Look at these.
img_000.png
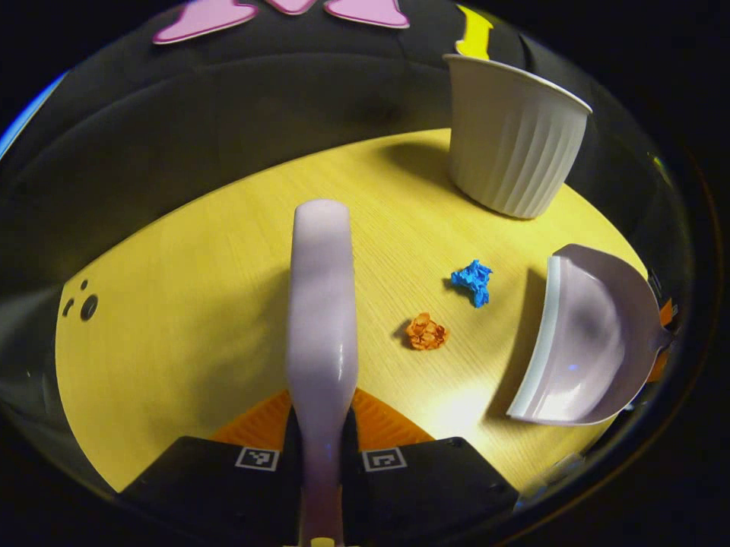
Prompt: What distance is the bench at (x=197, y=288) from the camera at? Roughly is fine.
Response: 20 centimetres

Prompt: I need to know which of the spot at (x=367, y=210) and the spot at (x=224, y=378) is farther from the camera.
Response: the spot at (x=367, y=210)

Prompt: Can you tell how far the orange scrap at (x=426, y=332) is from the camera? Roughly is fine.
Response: 18 centimetres

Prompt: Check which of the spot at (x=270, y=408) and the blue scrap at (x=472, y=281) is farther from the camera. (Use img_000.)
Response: the blue scrap at (x=472, y=281)

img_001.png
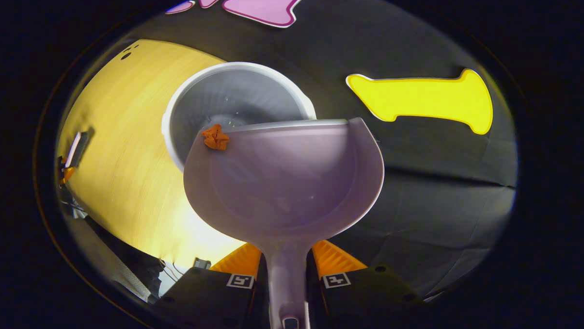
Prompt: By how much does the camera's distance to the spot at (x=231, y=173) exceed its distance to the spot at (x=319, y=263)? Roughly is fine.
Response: 10 centimetres

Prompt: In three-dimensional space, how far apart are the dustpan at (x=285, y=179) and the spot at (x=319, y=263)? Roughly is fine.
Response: 12 centimetres

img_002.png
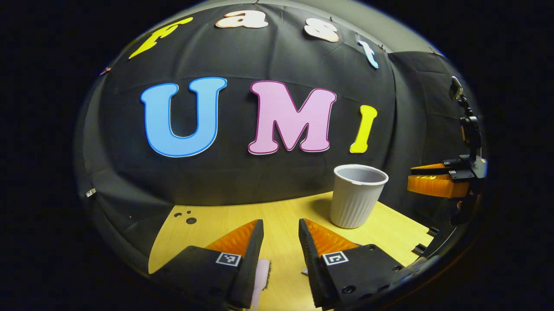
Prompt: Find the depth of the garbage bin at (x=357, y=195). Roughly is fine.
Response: 40 centimetres

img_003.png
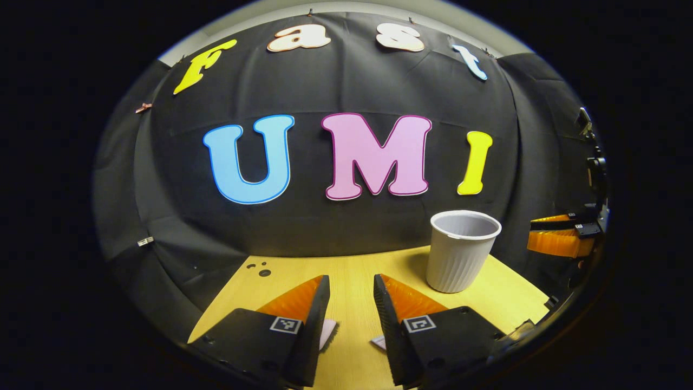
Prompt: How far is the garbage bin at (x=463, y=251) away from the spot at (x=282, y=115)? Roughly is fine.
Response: 66 centimetres

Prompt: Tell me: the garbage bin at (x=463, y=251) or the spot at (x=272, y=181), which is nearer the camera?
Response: the garbage bin at (x=463, y=251)

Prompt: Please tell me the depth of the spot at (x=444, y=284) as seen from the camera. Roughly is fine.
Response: 41 centimetres

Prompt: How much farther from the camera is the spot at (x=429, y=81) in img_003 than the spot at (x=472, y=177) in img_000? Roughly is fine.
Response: 14 centimetres

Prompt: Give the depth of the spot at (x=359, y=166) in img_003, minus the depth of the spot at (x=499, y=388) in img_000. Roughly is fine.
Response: 36 centimetres

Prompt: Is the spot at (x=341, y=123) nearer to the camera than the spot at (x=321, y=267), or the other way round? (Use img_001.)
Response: the spot at (x=321, y=267)

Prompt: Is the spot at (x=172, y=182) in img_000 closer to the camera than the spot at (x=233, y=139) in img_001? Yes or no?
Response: no

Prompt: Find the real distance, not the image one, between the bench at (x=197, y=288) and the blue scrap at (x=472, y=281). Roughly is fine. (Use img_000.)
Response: 26 centimetres

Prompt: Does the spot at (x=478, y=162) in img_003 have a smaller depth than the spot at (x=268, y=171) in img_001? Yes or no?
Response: no

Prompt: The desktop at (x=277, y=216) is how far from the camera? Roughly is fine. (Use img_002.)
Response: 55 centimetres

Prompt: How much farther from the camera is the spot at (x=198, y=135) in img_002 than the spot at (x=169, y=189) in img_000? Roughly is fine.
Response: 17 centimetres

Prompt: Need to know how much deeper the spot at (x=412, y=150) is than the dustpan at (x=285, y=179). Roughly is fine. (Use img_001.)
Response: 15 centimetres

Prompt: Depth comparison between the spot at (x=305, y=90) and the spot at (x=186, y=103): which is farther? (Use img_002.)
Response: the spot at (x=305, y=90)

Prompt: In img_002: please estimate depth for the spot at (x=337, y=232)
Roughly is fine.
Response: 45 centimetres

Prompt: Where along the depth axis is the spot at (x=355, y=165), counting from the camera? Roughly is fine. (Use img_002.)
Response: 57 centimetres

